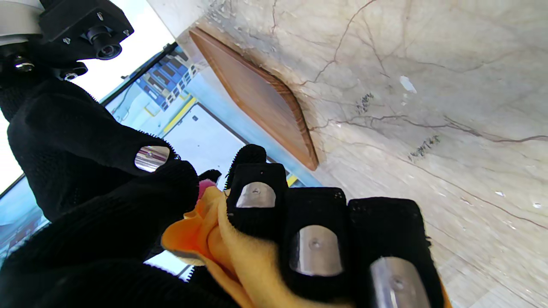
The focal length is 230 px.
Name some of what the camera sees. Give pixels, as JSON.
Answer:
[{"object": "cloth", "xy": [222, 252]}]

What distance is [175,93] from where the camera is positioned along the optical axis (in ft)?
2.958

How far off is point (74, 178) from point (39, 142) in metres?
0.026

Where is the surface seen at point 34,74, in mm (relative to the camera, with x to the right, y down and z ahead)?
(-158, -59, 156)

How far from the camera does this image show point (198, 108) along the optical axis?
864mm

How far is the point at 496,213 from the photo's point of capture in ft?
0.502

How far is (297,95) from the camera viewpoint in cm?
28.1

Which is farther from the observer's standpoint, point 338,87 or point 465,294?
point 465,294

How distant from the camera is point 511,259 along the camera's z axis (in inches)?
6.82

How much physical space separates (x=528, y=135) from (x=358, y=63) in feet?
0.314

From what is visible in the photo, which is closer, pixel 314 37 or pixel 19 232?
pixel 314 37

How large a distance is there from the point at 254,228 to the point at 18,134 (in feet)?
0.515

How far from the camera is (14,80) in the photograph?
14.6 cm

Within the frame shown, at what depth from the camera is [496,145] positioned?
118 millimetres

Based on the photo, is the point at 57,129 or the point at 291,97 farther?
the point at 291,97

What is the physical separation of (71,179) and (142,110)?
896mm

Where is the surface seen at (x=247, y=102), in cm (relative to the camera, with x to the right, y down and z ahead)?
(-4.5, -12.9, 51.1)

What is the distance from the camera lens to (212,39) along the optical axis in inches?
15.00
